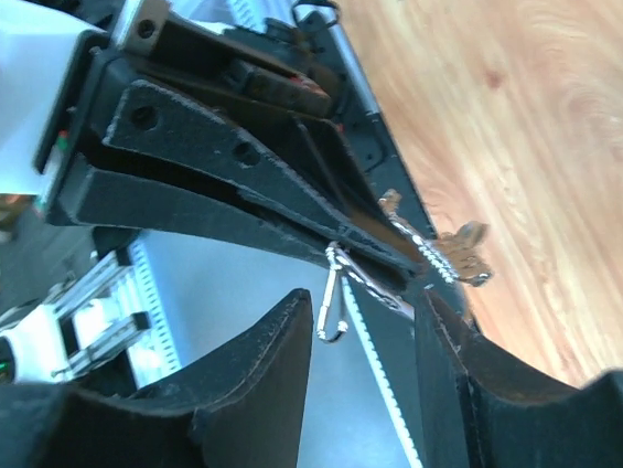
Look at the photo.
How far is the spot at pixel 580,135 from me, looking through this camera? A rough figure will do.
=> About 37 cm
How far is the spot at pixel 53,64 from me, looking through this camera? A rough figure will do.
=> About 14 cm
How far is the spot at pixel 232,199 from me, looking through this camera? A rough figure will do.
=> About 17 cm
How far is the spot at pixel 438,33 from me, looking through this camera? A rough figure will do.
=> About 46 cm
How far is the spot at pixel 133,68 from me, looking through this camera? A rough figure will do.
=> About 13 cm
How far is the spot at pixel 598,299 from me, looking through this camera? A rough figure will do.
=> About 37 cm
